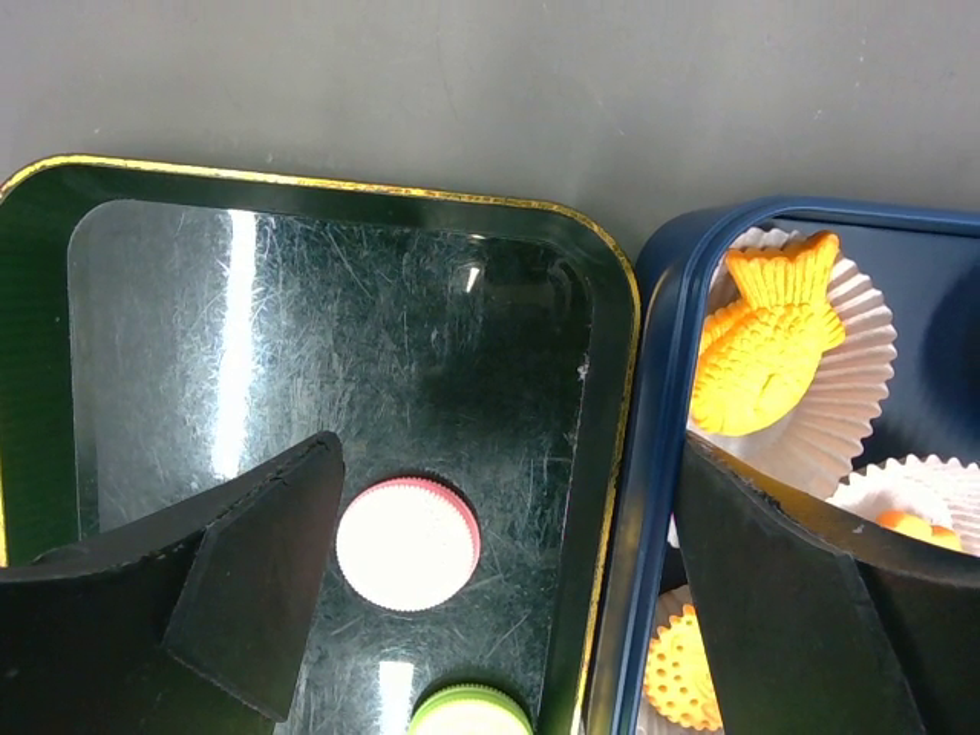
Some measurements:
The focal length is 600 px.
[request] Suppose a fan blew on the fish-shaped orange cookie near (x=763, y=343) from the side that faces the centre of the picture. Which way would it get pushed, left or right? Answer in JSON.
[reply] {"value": "right"}
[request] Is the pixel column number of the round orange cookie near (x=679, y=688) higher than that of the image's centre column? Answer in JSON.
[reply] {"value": "yes"}
